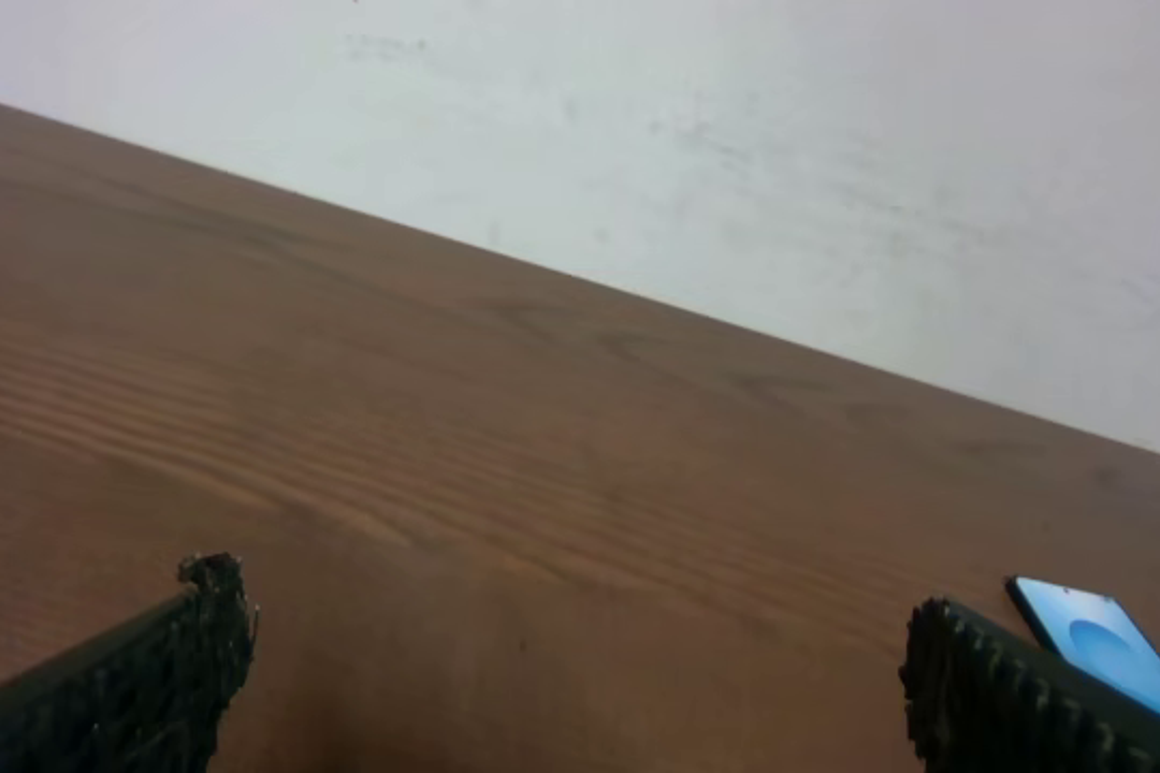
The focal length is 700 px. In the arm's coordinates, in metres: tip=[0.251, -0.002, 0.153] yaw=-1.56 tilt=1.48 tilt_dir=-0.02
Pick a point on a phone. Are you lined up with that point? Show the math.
Phone: at (1083, 630)
Going straight down, the gripper lands: below the picture
Offset right in the picture ≈ 0.350 m
Offset up in the picture ≈ 0.199 m
Picture right, in the arm's axes = (cos(yaw), sin(yaw)) = (cos(-1.56), sin(-1.56)) = (0.011, -1.000)
Picture up, in the arm's axes = (-sin(yaw), cos(yaw)) = (1.000, 0.011)
Move = offset right × picture right + offset up × picture up = 0.350 × (0.011, -1.000) + 0.199 × (1.000, 0.011) = (0.203, -0.348) m
Goal = tip + move = (0.251, -0.002) + (0.203, -0.348) = (0.454, -0.350) m
Length of the move = √(0.203² + (-0.348)²) = 0.403 m
Lined up (within 0.02 m)? 0.403 ≥ 0.02, so no
